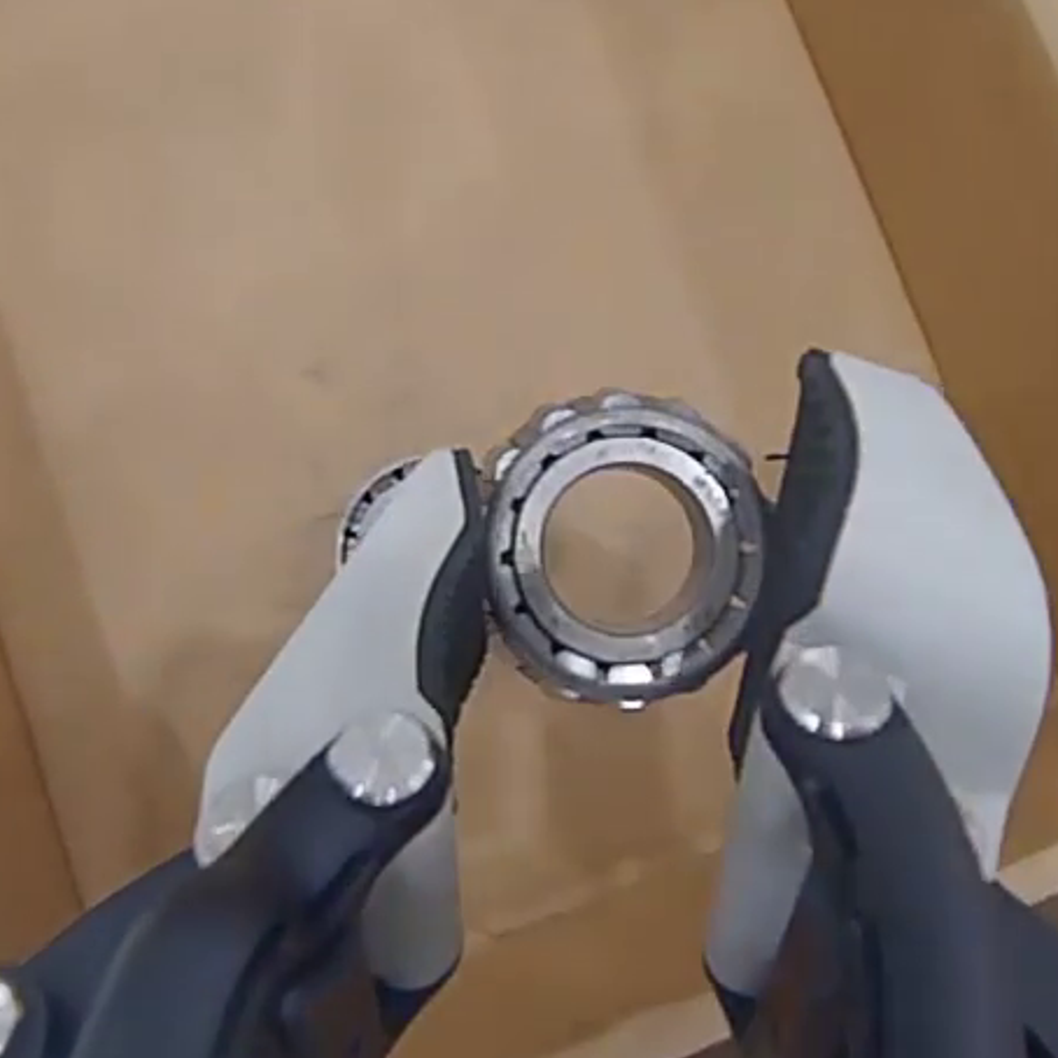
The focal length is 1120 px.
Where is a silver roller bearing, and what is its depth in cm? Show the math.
Location: (602, 434)
Edges: (625, 395), (625, 707)
Apparent size = 707 - 395 = 312 px
True size ≈ 3.3 cm
Distance from the camera = focal length × true size / apparent size = 1120 × 3.3 / 312 = 11.8 cm
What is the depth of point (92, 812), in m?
0.212
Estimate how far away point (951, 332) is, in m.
0.221
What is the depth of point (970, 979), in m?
0.068
